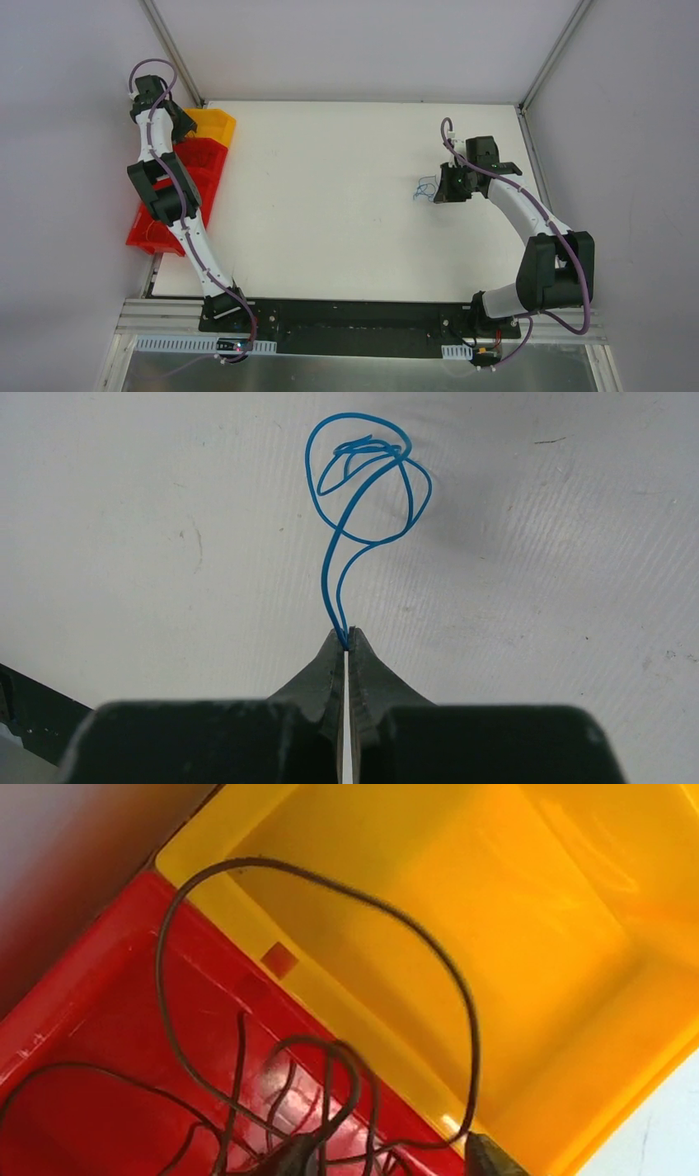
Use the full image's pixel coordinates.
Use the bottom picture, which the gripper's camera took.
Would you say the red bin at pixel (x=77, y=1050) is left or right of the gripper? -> Left.
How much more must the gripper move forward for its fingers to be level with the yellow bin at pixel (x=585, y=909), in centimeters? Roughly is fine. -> About 12cm.
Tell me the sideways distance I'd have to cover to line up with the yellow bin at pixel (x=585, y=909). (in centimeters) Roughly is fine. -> Right by 7cm.
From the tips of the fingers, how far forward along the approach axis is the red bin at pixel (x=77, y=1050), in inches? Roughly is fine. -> About 2in.
